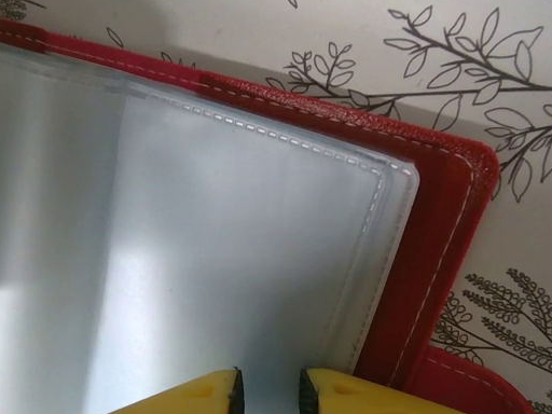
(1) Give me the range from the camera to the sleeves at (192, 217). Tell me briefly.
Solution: The sleeves at (192, 217) sits about 9 centimeters away.
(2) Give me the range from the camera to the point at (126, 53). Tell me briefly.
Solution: The point at (126, 53) sits about 9 centimeters away.
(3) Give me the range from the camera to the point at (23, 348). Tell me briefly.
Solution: The point at (23, 348) sits about 12 centimeters away.
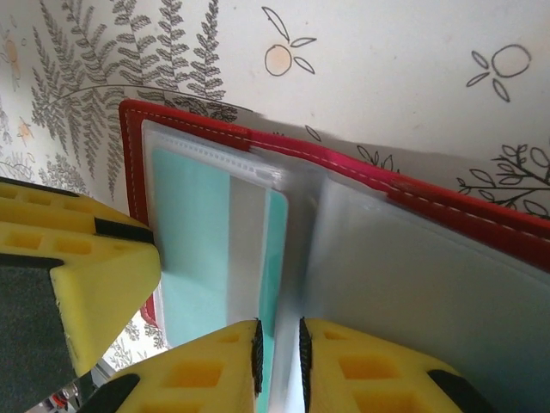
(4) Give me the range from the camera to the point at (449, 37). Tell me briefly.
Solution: The point at (449, 37) sits about 6 centimeters away.
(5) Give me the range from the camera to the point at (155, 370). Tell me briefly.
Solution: The point at (155, 370) sits about 6 centimeters away.
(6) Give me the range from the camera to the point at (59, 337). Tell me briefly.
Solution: The point at (59, 337) sits about 9 centimeters away.
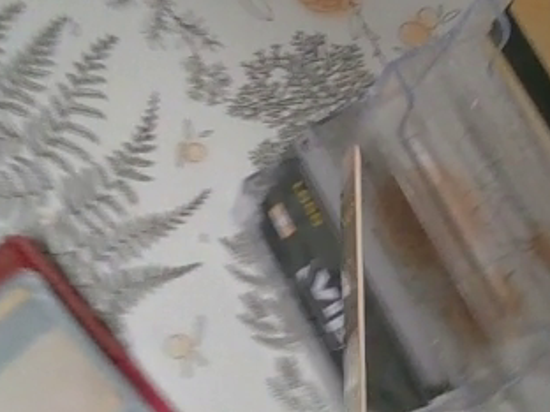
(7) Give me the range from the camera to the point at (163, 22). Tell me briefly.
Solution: The point at (163, 22) sits about 28 centimeters away.
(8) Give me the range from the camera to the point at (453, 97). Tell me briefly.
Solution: The point at (453, 97) sits about 28 centimeters away.
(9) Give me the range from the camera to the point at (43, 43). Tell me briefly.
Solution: The point at (43, 43) sits about 28 centimeters away.
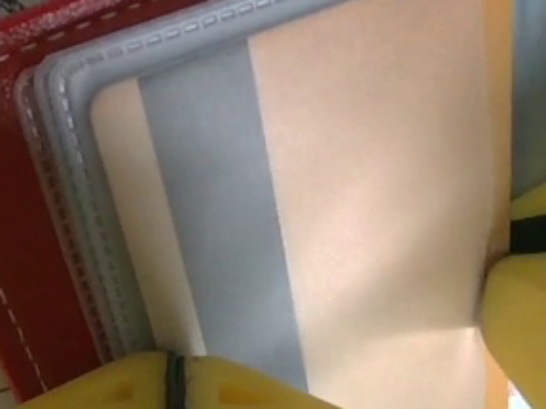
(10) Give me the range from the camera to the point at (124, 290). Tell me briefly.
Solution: The point at (124, 290) sits about 9 centimeters away.
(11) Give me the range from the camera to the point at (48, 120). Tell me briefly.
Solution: The point at (48, 120) sits about 7 centimeters away.
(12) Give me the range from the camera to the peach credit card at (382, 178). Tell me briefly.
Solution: The peach credit card at (382, 178) sits about 10 centimeters away.
